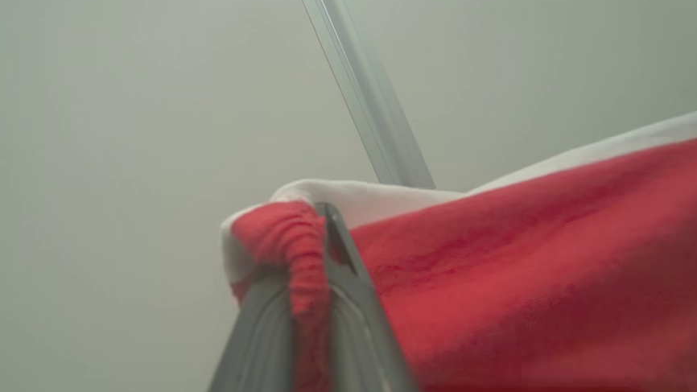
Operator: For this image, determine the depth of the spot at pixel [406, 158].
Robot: about 19.9 inches
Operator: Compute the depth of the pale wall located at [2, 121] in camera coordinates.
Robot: about 12.3 inches
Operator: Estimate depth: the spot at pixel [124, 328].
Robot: about 13.2 inches
